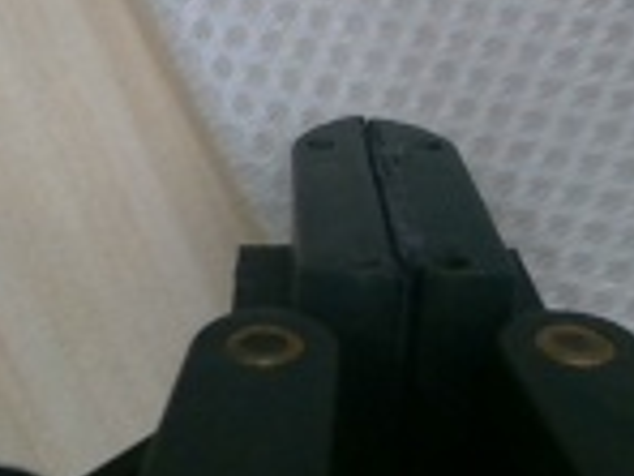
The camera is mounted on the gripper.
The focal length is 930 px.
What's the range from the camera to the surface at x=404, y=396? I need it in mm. 76 mm, roughly.
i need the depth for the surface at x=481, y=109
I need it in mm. Its depth is about 110 mm.
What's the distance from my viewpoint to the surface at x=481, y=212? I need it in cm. Around 8.1 cm.
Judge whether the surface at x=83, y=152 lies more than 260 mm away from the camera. no
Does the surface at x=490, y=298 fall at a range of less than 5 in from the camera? yes
